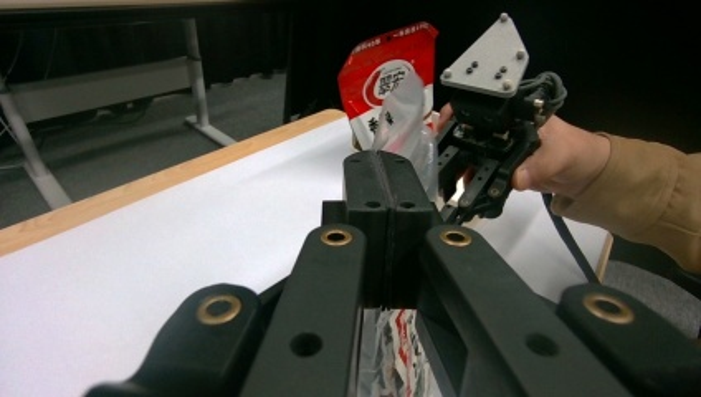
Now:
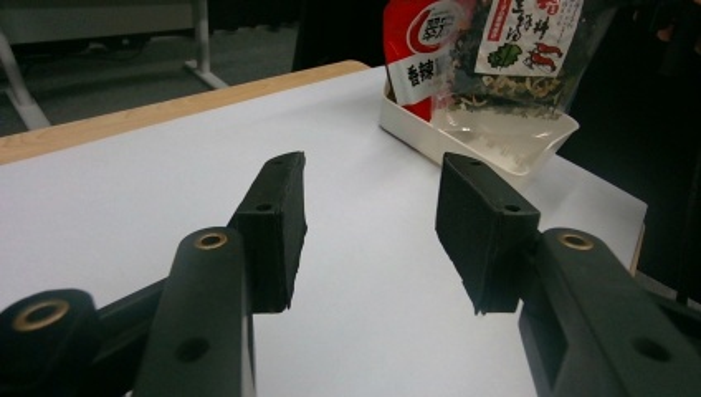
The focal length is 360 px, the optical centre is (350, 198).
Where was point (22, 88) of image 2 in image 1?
[37, 161]
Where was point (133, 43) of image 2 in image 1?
[136, 106]
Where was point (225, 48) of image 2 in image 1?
[223, 100]
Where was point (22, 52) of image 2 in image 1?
[37, 126]
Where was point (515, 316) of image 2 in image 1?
hidden
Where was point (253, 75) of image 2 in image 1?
[250, 122]
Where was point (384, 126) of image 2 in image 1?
hidden
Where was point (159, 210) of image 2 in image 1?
[153, 276]
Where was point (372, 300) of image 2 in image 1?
hidden
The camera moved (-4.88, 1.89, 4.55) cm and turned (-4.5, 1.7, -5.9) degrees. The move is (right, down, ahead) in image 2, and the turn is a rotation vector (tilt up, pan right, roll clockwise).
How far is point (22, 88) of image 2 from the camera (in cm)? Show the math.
In image 1: (37, 161)
Lens distortion: small
Corrected for the turn = (37, 161) rotated by (4.5, -1.7, 5.9) degrees = (20, 97)
Parallax in y = 97 - 88 = 9 px, too small to triangulate
Depth by eye ≈ 133.3 cm
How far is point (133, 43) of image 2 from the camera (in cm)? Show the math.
In image 1: (136, 106)
Lens distortion: small
Corrected for the turn = (136, 106) rotated by (4.5, -1.7, 5.9) degrees = (128, 50)
Parallax in y = 50 - 43 = 7 px, too small to triangulate
Depth by eye ≈ 194.4 cm
